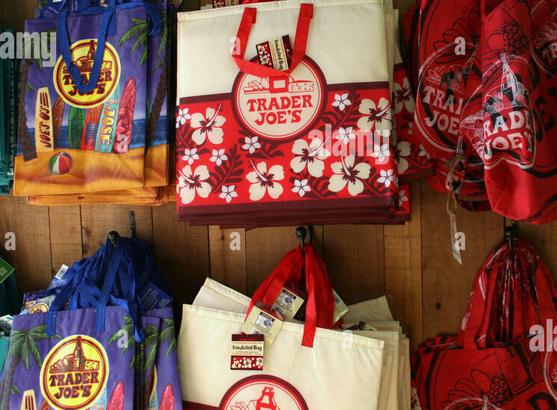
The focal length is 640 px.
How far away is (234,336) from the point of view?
1542 mm

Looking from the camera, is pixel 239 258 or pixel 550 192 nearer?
pixel 550 192

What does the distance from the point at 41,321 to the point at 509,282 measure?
1.16m

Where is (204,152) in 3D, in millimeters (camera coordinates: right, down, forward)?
(-168, -121, 1491)

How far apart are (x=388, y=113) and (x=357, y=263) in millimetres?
458

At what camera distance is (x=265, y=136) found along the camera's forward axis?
145 cm

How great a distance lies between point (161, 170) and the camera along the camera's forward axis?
5.19 feet

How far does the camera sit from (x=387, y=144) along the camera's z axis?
4.56 feet

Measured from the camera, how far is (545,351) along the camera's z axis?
1500 mm

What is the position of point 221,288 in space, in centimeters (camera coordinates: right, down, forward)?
(-14, 21, 164)

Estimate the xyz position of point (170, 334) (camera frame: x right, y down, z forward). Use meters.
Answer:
(-0.26, 0.31, 1.60)

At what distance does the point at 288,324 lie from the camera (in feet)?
4.96

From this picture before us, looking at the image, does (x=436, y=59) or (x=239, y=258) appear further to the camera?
(x=239, y=258)

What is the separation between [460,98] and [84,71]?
0.92 metres

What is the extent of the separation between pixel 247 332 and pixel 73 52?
2.65 feet

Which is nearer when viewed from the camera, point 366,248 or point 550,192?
point 550,192

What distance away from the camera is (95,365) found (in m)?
1.60

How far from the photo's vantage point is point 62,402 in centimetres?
160

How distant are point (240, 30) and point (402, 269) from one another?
28.6 inches

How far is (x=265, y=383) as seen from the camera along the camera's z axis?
1.51 meters

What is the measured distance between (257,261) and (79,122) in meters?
0.57
